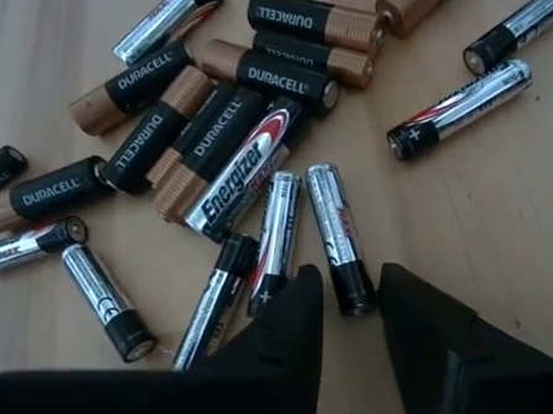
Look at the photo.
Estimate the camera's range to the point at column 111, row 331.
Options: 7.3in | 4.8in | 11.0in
4.8in
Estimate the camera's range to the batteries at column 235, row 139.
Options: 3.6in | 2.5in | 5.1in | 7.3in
5.1in
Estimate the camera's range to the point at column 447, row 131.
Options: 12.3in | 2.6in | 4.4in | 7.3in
4.4in
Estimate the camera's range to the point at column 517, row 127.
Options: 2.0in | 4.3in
4.3in
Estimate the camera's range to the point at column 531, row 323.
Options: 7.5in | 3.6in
3.6in
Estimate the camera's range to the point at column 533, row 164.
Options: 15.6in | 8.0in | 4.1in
4.1in
